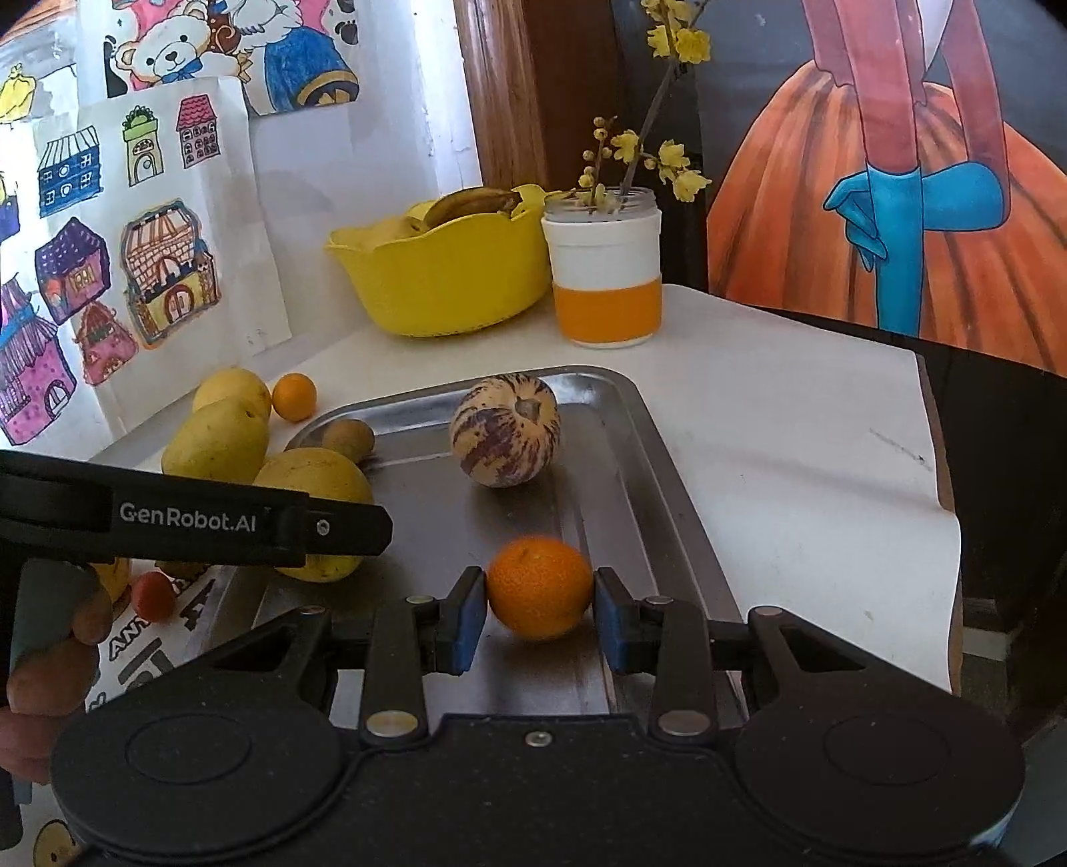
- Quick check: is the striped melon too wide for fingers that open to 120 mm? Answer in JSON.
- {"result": false}
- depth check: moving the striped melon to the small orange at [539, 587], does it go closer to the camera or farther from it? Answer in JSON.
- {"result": "closer"}
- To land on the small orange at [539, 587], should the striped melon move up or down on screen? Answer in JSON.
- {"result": "down"}
